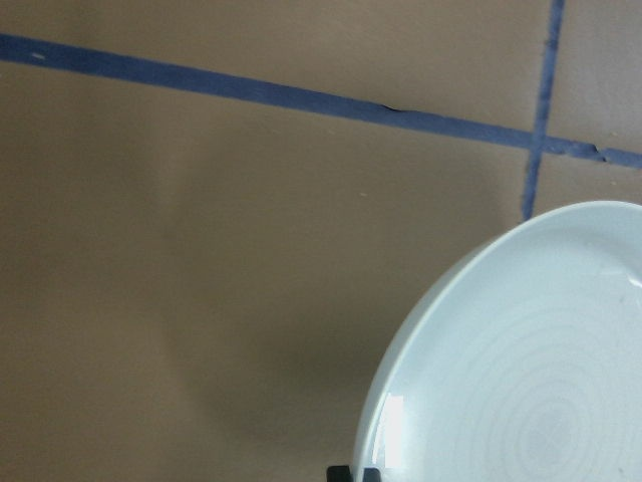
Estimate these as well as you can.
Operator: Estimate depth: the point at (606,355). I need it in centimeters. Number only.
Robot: 20.5
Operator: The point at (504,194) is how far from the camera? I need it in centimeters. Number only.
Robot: 26.4
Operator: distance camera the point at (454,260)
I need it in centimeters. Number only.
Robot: 25.7
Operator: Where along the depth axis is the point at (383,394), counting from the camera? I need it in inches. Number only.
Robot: 6.0
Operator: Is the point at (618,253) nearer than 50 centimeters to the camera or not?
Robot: yes
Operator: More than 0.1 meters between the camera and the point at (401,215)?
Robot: yes
